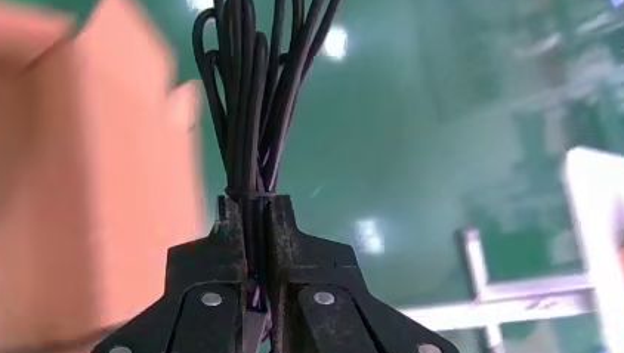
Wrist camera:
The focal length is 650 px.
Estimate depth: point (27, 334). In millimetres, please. 342
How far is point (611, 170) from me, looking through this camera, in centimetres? 131.4
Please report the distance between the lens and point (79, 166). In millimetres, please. 389
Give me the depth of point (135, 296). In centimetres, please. 40.8
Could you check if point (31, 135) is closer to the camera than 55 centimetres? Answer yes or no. Yes.
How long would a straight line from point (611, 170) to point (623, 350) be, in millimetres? 353
